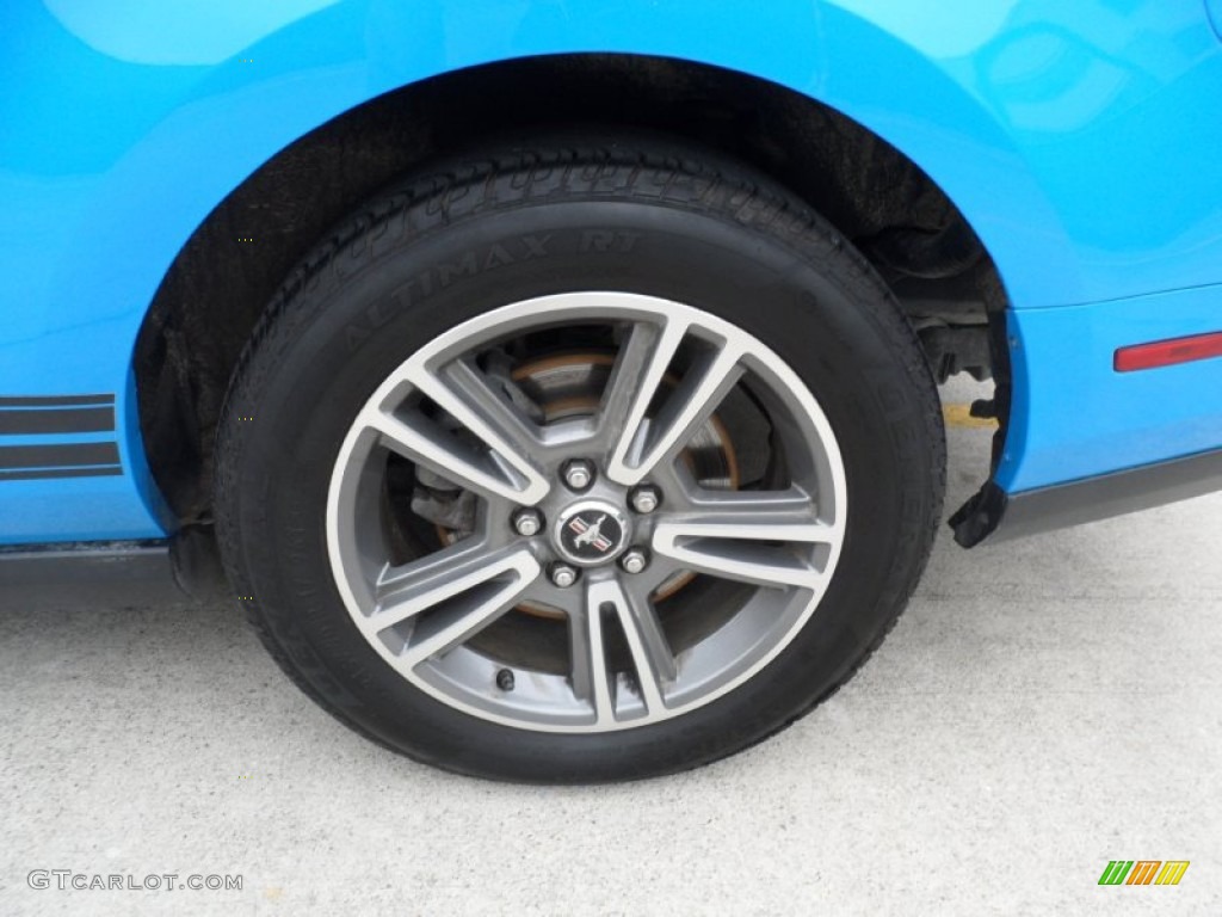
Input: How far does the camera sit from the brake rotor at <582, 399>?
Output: Around 1.50 m.
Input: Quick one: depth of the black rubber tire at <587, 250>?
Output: Around 1.31 m.
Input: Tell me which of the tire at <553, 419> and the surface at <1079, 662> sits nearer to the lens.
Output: The tire at <553, 419>.
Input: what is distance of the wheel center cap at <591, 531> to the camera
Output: Around 1.44 m.
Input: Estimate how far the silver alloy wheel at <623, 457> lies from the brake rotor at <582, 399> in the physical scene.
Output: Around 0.11 m.
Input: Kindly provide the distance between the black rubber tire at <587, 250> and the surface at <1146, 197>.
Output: Around 0.49 m.
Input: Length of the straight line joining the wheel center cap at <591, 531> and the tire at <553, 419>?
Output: Around 0.12 m.
